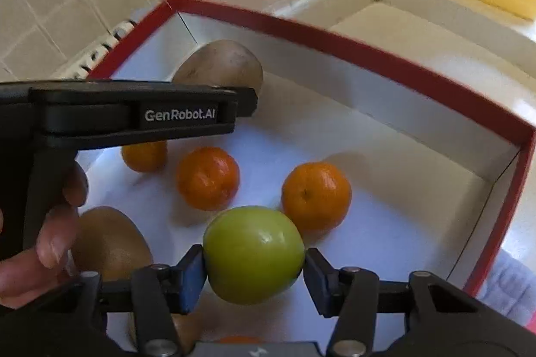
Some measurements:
**Question:** Poking the small orange fruit @ (143, 157) so it moves away from the image's vertical centre line: right or left side?
**Answer:** right

**Question:** Suppose the picture is drawn on a screen starting at its top row. Which shows up first, the green apple or the small orange fruit @ (143, 157)?
**Answer:** the small orange fruit

**Question:** If you slide a sheet of paper up over the printed photo from its bottom edge, which of the small orange fruit @ (143, 157) or the green apple gets hidden first?
**Answer:** the green apple

**Question:** If the small orange fruit @ (143, 157) and the green apple were packed in a box in reverse order from how the photo shows them, which side would the green apple be on, right or left?
**Answer:** left

**Question:** If the camera may only move in a straight line, which of the small orange fruit @ (143, 157) or the green apple is the longer trip to bump?
**Answer:** the small orange fruit

